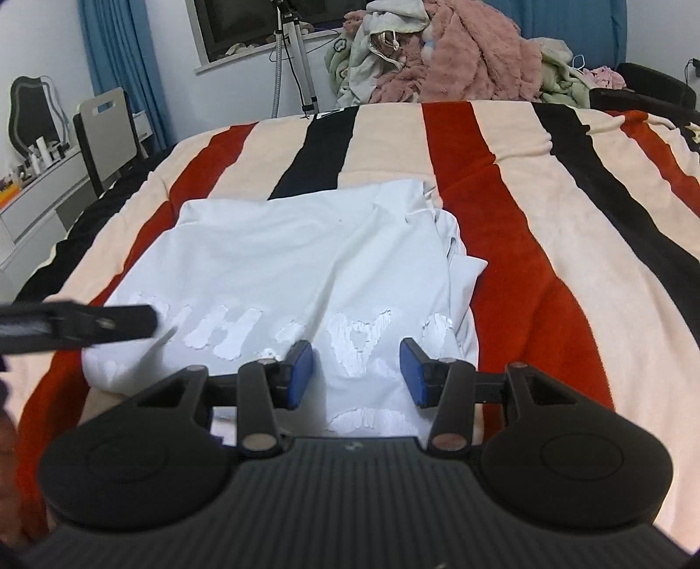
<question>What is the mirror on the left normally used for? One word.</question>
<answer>Grooming</answer>
<question>Of the spot near (107, 131) and point (330, 95), which lies nearer to the camera? Tell me briefly.</question>
<answer>The nearer one is the spot near (107, 131).</answer>
<question>Find the difference in distance from the camera, the tripod near (302, 66) versus the pink fluffy garment near (464, 48). I need it in mm. Tell me briefly.</question>
<answer>My estimate is 352 mm.</answer>
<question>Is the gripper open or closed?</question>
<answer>It is open</answer>
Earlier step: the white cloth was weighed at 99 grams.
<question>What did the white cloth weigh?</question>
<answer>99 grams</answer>
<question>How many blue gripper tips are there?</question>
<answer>Two blue tips</answer>
